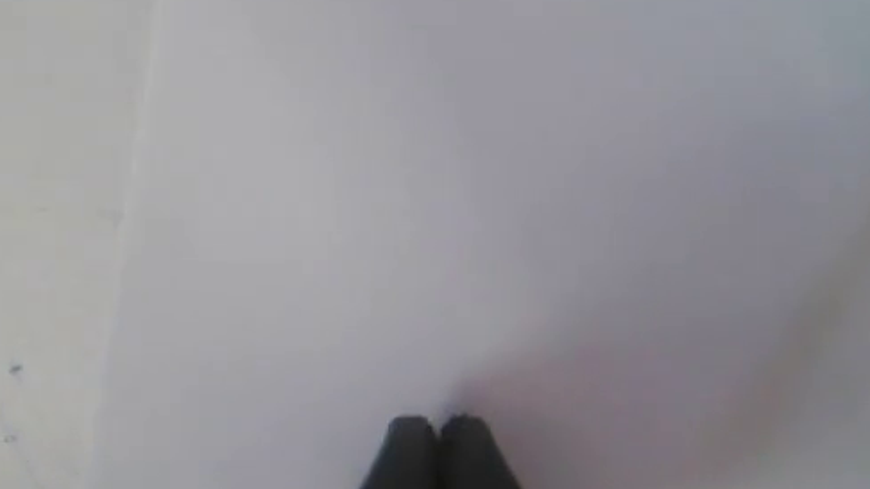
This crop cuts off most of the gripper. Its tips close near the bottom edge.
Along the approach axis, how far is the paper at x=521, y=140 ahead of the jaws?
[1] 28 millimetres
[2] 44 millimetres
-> 1
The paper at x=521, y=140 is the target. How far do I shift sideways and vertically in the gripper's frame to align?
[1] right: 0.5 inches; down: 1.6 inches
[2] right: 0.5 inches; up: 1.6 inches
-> 2
